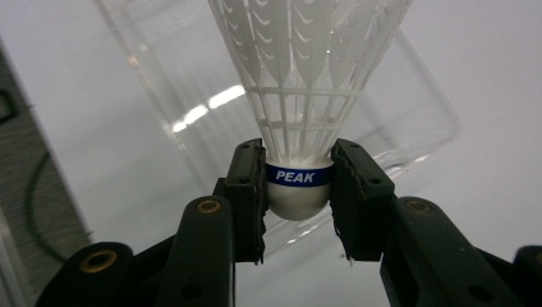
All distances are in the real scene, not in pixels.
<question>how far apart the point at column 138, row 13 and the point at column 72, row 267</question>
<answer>26.5 cm.</answer>
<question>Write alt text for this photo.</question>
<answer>A black robotic gripper holds a white shuttlecock with a blue PEAK band above a clear plastic container.</answer>
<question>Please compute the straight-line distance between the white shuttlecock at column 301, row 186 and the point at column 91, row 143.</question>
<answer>22.6 cm.</answer>
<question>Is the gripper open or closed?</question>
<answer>Closed around an object.</answer>
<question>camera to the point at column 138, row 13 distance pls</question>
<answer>25.5 cm.</answer>
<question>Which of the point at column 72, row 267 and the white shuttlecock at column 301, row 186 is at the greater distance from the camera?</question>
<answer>The white shuttlecock at column 301, row 186.</answer>
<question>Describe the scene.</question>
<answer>Two black gripper fingers pinch a white shuttlecock by its rounded base, which has a blue band reading PEAK. Behind it, a clear plastic tray or container rests on a white surface. A grey floor with a dark cable is visible at the left.</answer>
